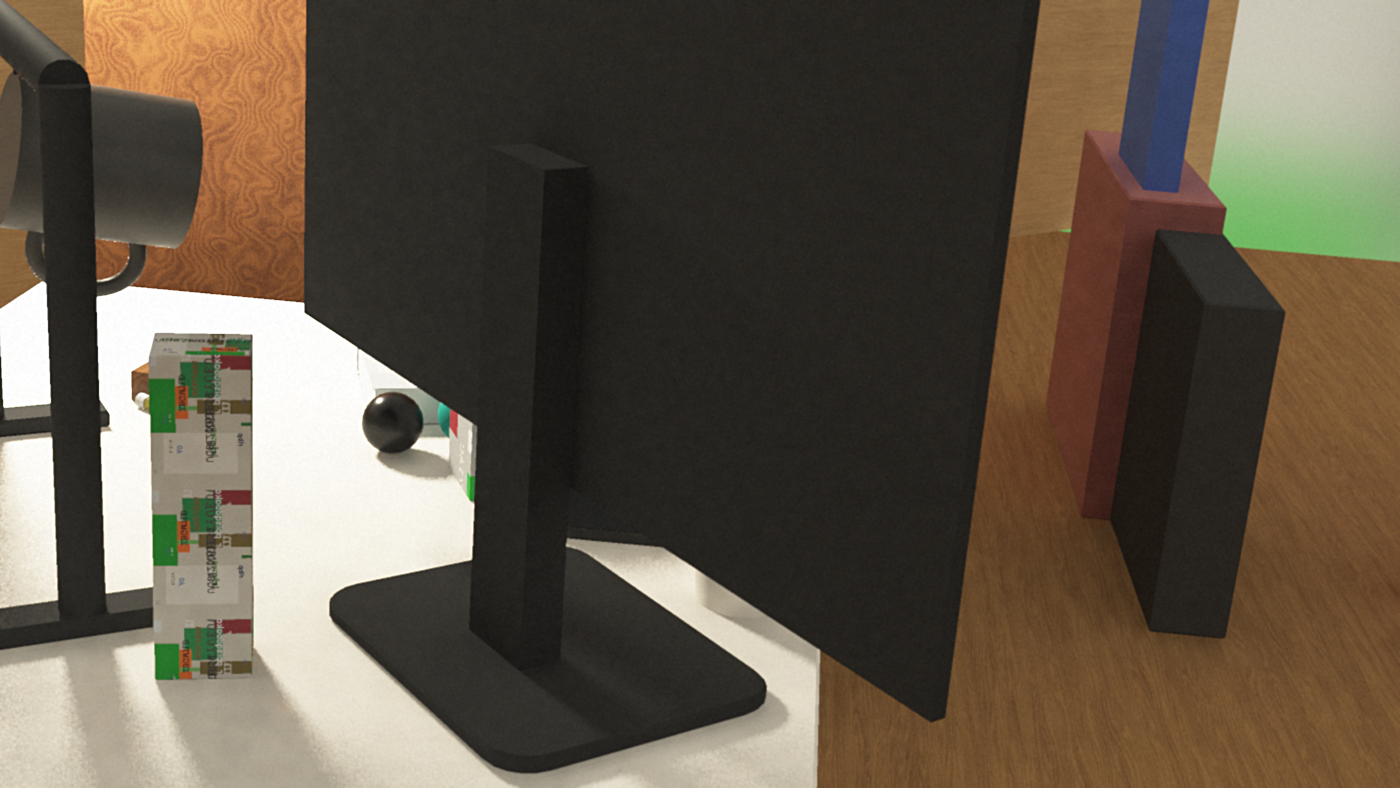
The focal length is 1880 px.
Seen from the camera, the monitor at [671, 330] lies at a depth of 88 cm.
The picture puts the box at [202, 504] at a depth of 95 cm.
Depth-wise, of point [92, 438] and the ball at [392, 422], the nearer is point [92, 438].
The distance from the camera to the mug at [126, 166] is 105 cm.
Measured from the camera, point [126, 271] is 111 cm away.
